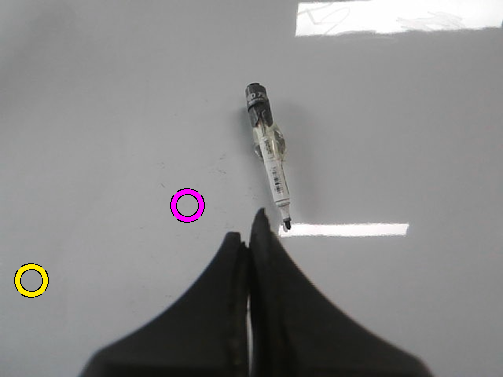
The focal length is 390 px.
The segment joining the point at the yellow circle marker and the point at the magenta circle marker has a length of 15cm.
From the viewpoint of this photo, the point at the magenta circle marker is 36cm away.
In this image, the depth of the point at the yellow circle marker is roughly 34cm.
